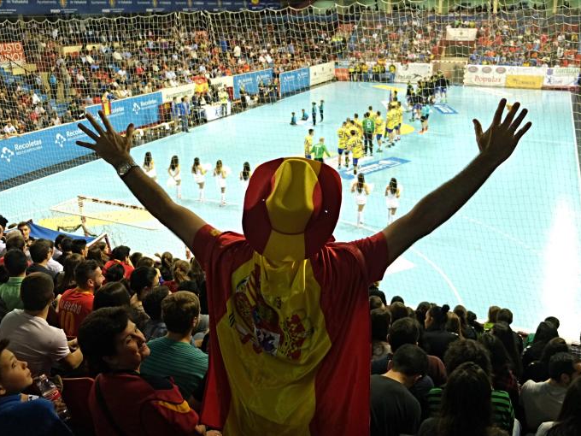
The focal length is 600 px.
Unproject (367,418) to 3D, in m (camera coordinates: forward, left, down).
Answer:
(1.69, -0.22, 0.56)

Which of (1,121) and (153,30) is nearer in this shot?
(1,121)

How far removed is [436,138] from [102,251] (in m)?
13.3

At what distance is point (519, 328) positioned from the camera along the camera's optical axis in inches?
314

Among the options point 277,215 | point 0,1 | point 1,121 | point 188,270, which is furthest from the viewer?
point 0,1

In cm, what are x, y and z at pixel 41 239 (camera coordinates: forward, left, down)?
(622, 254, 22)

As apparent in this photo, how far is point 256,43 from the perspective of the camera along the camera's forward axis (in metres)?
26.5

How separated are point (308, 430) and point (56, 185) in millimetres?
14397

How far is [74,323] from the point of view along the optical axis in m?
4.38

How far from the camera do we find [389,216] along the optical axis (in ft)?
39.9

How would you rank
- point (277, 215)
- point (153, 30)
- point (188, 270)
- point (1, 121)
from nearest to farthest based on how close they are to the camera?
point (277, 215)
point (188, 270)
point (1, 121)
point (153, 30)

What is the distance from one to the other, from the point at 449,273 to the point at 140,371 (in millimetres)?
7545

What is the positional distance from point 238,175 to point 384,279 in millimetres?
6692

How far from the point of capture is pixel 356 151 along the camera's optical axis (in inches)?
600

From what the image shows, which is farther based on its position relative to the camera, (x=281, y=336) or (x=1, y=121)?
(x=1, y=121)

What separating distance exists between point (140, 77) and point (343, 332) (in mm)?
20939

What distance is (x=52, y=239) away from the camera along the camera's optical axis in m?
9.04

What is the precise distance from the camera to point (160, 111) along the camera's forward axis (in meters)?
19.6

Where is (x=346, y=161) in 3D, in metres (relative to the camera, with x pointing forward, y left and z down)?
(15.84, -1.47, -1.49)

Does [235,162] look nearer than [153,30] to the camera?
Yes

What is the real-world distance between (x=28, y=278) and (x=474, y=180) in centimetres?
288

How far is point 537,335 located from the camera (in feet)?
17.5

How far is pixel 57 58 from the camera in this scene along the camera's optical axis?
20.1 metres
